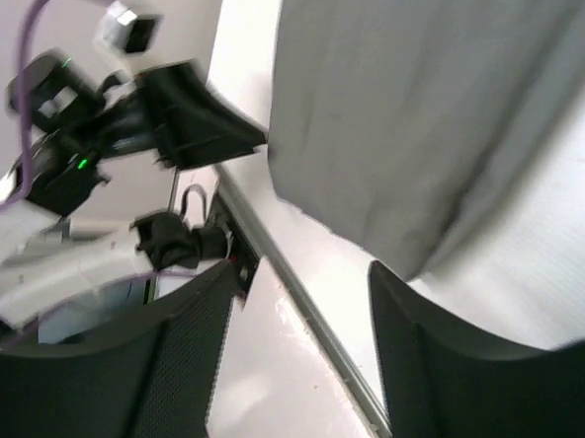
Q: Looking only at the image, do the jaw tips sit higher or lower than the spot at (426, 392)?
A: higher
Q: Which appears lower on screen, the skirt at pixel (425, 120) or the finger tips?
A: the finger tips
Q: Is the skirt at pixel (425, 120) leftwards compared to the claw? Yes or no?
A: no
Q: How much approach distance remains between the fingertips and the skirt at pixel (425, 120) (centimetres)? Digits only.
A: 15.2
